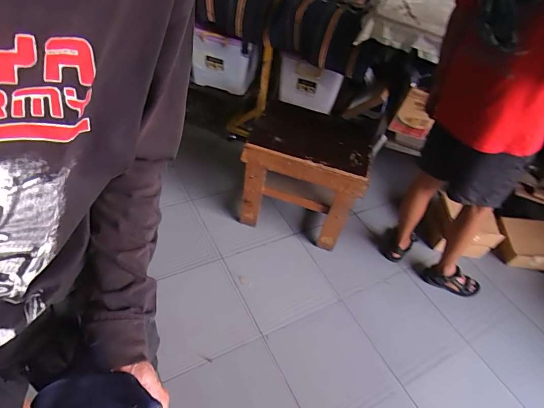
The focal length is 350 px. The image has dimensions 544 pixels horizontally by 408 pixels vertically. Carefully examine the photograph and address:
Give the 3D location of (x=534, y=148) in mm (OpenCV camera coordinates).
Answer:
(823, -175, 1103)

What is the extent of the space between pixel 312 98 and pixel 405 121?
1.507ft

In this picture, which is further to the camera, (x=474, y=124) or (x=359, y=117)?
(x=359, y=117)

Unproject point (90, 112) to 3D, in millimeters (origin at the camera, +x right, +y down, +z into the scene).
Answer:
(-144, -73, 278)

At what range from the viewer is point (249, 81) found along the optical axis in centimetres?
192.2

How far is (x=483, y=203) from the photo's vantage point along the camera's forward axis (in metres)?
1.311

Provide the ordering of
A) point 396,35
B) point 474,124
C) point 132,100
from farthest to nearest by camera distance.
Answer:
point 396,35 → point 474,124 → point 132,100

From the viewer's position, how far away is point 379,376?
4.415 ft

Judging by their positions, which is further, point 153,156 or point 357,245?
point 357,245

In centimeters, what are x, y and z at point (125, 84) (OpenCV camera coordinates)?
(-11.6, -9.5, 27.7)

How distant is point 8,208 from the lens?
278 mm

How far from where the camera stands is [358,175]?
133.9cm

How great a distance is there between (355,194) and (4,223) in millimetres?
1231

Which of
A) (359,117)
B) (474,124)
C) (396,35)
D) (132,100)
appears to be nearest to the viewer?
(132,100)

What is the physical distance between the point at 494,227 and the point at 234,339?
1.329 meters

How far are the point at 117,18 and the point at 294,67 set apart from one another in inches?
62.28

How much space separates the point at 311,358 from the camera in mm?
1500

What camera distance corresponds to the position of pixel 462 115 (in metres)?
1.126

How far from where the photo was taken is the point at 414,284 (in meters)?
1.623

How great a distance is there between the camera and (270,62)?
1725mm

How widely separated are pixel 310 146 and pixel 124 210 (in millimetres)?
1194

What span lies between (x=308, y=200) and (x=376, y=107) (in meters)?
0.619
